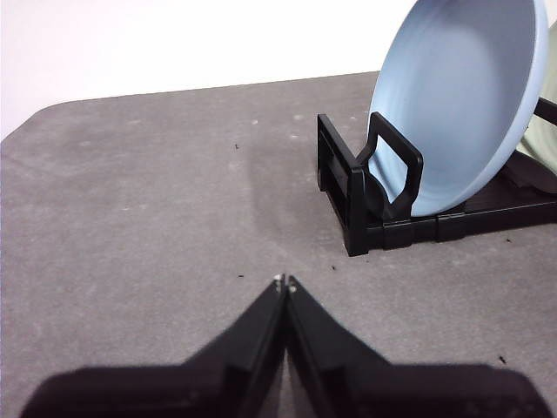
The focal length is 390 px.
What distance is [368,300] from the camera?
0.276 m

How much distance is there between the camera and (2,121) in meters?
0.711

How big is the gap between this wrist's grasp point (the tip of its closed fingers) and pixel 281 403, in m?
0.119

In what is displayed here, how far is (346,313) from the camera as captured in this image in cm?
26.8

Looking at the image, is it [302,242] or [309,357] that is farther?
[302,242]

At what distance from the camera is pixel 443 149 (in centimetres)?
32.8

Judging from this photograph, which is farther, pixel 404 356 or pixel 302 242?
pixel 302 242

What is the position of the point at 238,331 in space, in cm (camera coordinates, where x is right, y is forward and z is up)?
(-1.1, 9.2, -2.8)

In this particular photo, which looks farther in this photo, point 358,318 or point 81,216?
point 81,216

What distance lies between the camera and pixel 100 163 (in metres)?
0.485

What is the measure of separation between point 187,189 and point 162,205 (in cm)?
3.6

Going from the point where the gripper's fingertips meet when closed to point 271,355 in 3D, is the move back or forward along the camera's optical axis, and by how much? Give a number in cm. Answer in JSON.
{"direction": "back", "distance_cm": 3.6}

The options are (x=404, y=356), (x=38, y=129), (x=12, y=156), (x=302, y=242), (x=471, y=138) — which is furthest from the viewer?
(x=38, y=129)

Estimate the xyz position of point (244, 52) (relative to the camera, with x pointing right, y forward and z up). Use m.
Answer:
(-0.072, 0.711, 0.282)

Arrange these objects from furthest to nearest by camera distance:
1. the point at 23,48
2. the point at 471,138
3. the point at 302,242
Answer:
the point at 23,48
the point at 302,242
the point at 471,138

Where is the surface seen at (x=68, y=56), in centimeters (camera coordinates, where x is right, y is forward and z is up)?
(-36.8, 67.5, 26.1)

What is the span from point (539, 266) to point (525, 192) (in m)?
0.094

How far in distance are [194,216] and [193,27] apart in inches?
17.46

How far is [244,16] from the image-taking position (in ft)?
2.231

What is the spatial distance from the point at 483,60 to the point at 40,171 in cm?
48.0

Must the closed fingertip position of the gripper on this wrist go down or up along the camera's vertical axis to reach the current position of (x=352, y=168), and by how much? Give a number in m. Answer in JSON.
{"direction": "up", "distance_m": 0.056}

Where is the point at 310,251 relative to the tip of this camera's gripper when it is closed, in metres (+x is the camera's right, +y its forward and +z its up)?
(0.021, 0.192, -0.007)

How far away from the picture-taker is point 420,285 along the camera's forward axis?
0.936ft

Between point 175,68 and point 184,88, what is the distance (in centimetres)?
3.8

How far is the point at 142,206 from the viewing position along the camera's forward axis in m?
0.395

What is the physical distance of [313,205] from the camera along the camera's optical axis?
0.383 metres

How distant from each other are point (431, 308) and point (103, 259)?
0.259m
